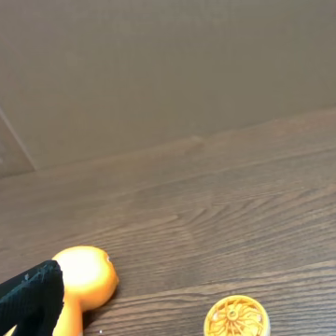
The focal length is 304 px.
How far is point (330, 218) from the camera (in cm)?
33.8
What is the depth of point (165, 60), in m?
0.540
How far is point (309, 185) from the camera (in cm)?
39.8
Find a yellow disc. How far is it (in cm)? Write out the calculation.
Location: (236, 318)
Edges: (206, 315), (267, 315)
Apparent span = 267 - 206 = 61 px
Physical span ≈ 4.8 cm
Distance = focal length × physical span / apparent span = 304 × 4.8 / 61 = 23.9 cm
